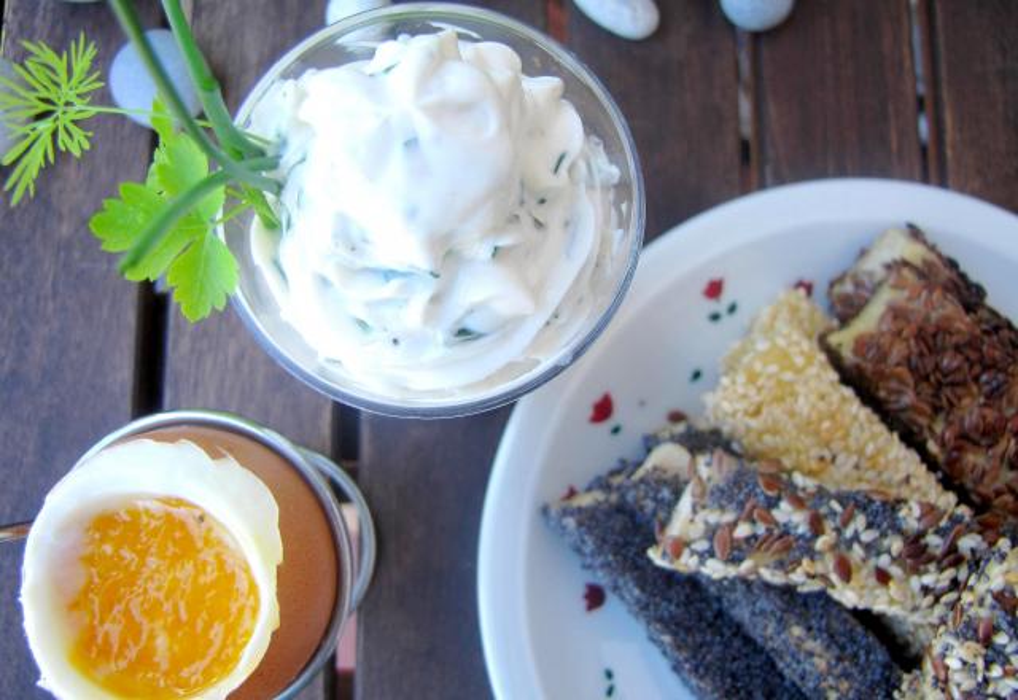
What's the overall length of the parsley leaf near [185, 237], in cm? The physical length of the parsley leaf near [185, 237] comes to roughly 4.2 centimeters.
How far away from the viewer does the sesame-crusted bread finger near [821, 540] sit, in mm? The sesame-crusted bread finger near [821, 540] sits 357 millimeters from the camera.
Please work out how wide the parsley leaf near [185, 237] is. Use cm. Side to side, the width of the parsley leaf near [185, 237] is about 2.5 centimeters.
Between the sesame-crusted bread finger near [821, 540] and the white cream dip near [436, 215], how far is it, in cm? The 3D distance between the white cream dip near [436, 215] and the sesame-crusted bread finger near [821, 540] comes to 13.2 centimeters.
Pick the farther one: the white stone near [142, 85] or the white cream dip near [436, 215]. For the white stone near [142, 85] versus the white cream dip near [436, 215], the deeper object is the white stone.
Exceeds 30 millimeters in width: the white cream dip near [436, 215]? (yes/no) Yes
